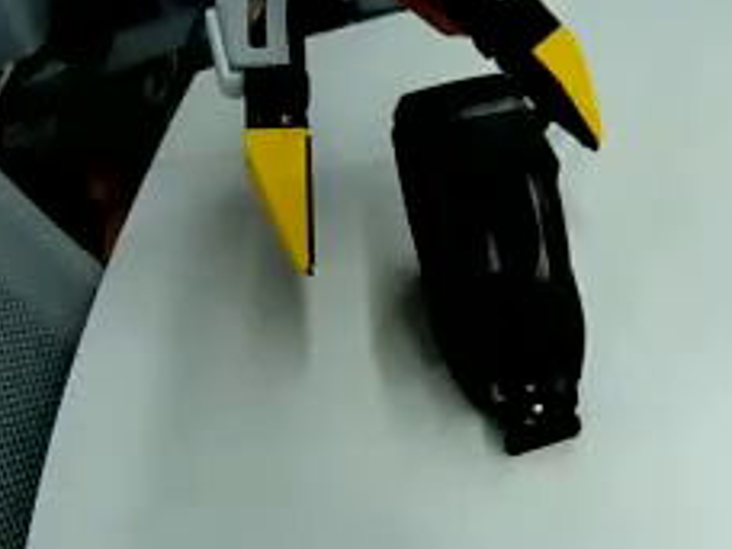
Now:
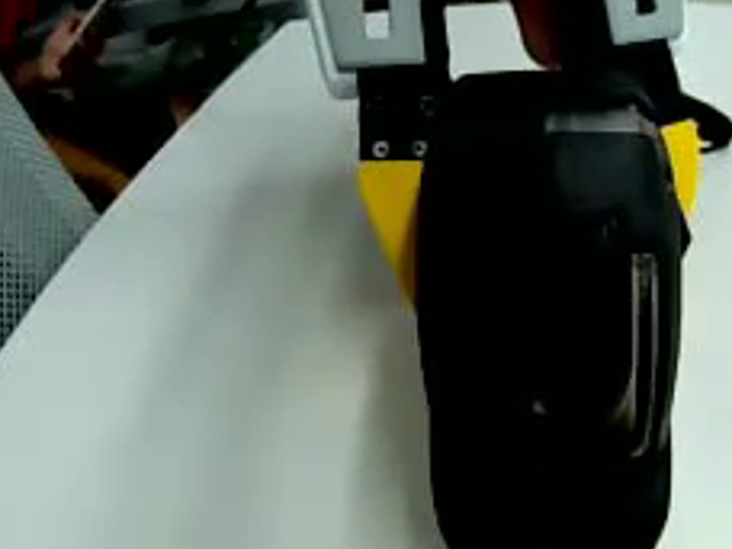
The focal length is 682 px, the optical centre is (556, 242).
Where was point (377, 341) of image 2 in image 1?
[366, 289]
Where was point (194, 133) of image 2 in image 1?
[160, 179]
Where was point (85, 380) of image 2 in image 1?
[150, 382]
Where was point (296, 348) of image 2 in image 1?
[310, 312]
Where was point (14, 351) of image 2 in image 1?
[77, 383]
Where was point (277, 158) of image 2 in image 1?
[238, 185]
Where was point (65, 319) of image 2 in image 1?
[112, 347]
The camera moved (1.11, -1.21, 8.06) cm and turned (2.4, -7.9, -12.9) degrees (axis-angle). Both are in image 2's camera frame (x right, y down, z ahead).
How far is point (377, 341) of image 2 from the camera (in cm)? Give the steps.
Match in image 1: (366, 289)
Lens distortion: small
With the camera's turn undone = (366, 289) rotated by (-2.4, 7.9, 12.9) degrees = (454, 284)
Disparity in x = 454 - 377 = 77 px
Pixels from centre = 454 - 556 = -102 px
Depth = (focal length * move right - pixels from centre * move ahead) / disparity = (682 * 1.11 - (-102) * 8.06) / 77 = (757.02 - (-822.12)) / 77 = 1579.14 / 77 = 20.5 cm
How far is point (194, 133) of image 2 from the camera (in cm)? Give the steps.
Match in image 1: (160, 179)
Lens distortion: too large to triangulate
Depth by eye ~ 33.6 cm
